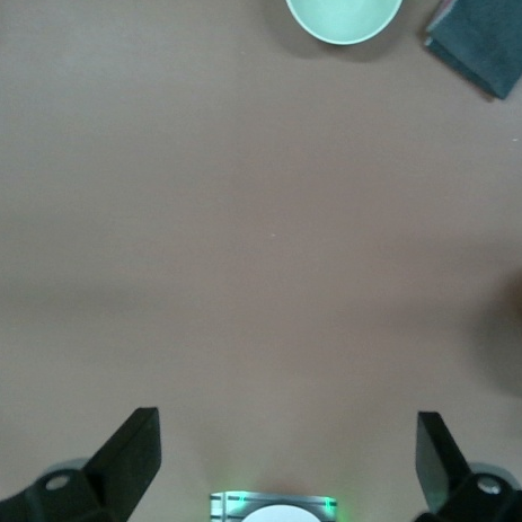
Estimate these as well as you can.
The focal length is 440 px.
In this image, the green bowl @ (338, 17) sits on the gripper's right.
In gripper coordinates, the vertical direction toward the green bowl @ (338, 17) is up.
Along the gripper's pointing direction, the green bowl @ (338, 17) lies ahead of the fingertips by 34.2 cm.
